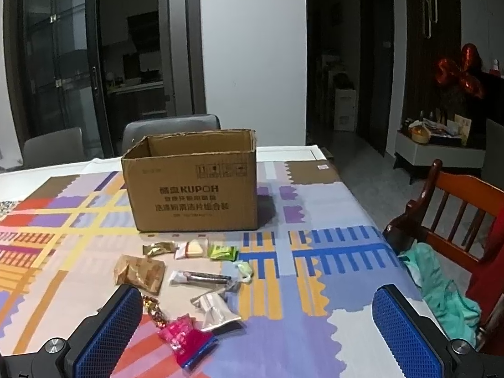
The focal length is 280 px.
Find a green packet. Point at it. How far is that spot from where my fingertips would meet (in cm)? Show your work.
Where the fingertips would meet: at (259, 280), depth ≈ 12.9 cm
Green packet: at (216, 251), depth ≈ 44.8 cm
Ahead = object depth - fingertip depth = 44.8 - 12.9 = 31.9 cm
Right of the fingertips ≈ -6.7 cm
Down from the fingertips ≈ 4.3 cm
Distance = √(ahead² + right² + down²) = √(31.9² + (-6.7)² + 4.3²) = 32.9 cm
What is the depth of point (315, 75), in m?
3.810
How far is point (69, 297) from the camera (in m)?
0.355
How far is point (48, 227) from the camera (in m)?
0.526
